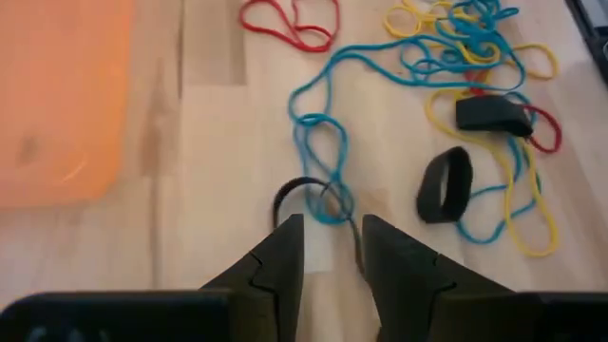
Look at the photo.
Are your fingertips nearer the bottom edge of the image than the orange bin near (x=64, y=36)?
yes

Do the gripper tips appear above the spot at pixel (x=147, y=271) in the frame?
yes

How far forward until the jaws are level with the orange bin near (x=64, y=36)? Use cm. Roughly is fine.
12 cm

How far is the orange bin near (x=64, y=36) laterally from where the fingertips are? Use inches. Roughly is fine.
left: 7 in

